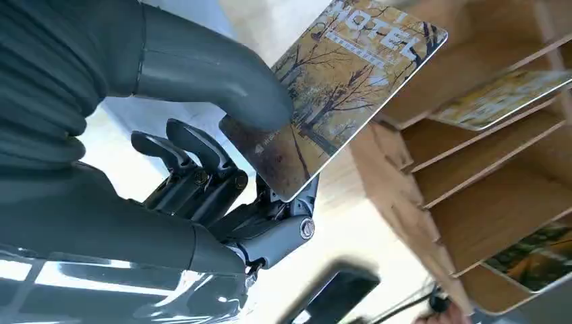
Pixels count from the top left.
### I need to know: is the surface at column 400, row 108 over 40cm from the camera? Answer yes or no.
no

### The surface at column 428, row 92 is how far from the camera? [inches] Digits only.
6.9

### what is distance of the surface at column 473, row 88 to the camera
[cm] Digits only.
16.2

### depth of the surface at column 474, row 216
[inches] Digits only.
8.2

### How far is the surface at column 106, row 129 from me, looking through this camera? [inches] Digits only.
8.0

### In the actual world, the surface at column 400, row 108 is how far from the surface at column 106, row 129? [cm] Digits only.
19.6

